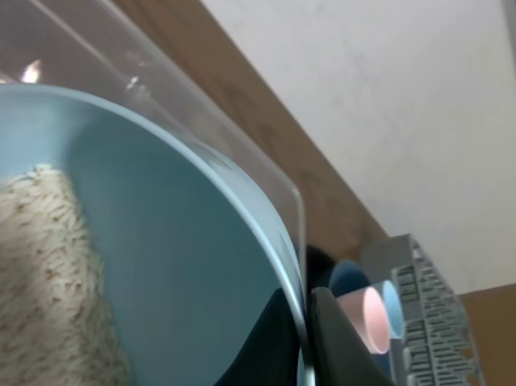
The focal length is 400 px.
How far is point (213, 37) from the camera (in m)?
0.527
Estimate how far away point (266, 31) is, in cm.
55.3
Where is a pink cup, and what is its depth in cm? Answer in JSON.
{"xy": [362, 303], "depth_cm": 46.2}
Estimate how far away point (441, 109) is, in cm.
66.2
